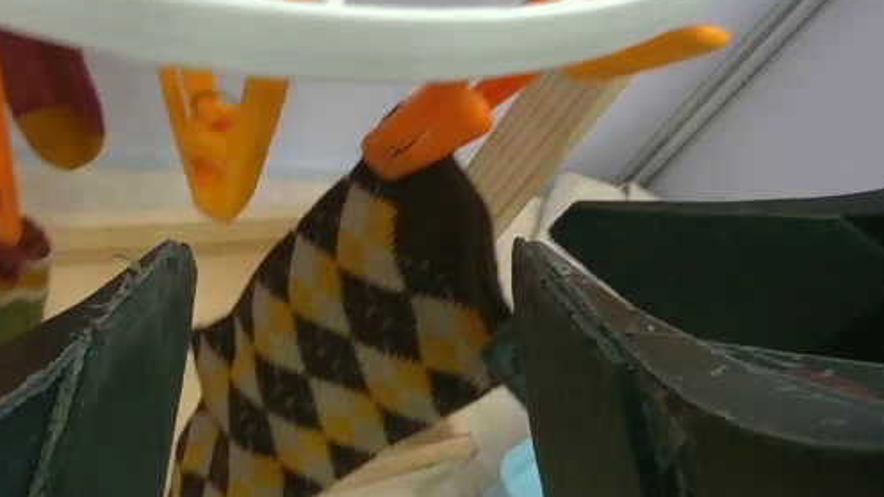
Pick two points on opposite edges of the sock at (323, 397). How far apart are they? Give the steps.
Physical span: about 6.9 cm
Endpoints: (244, 291), (369, 459)
Apparent span = sqrt((369 - 244)^2 + (459 - 291)^2) = 209 px
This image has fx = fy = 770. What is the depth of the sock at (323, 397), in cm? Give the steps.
Distance from the camera = focal length * physical span / apparent span = 770 * 6.9 / 209 = 25.4 cm
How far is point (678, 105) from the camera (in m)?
0.907
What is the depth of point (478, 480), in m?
0.608
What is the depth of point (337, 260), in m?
0.227
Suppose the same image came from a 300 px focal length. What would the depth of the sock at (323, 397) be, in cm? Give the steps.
Distance from the camera = focal length * physical span / apparent span = 300 * 6.9 / 209 = 9.9 cm
